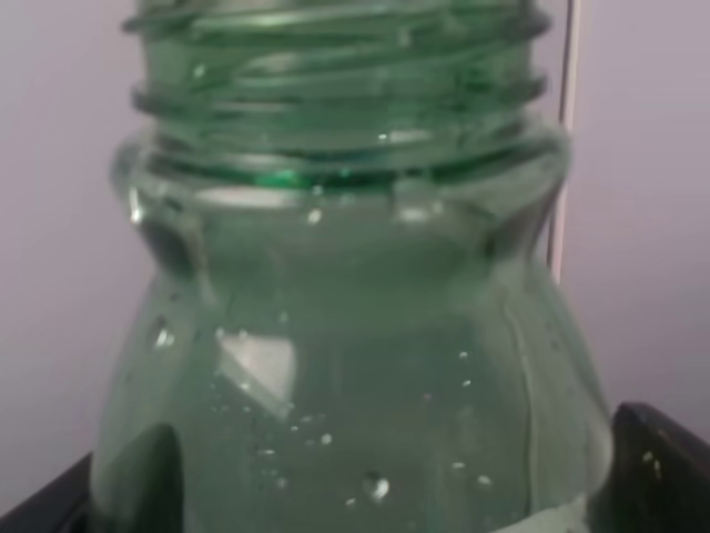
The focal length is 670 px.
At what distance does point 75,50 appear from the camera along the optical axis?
30.5 centimetres

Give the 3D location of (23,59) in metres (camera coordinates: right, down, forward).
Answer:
(-0.145, -0.089, 0.299)

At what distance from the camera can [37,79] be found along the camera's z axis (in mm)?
303

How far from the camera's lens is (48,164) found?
1.037 ft

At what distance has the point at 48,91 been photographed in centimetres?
30.6

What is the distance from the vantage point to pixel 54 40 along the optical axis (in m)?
0.30

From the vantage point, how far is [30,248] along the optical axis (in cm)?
32.5

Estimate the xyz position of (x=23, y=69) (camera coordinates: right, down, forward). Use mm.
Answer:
(-146, -85, 301)

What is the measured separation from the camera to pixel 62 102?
1.015 ft

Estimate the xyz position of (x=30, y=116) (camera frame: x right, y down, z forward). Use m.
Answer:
(-0.146, -0.066, 0.307)

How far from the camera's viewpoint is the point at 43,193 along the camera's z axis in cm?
31.9

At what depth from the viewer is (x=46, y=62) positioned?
0.993ft
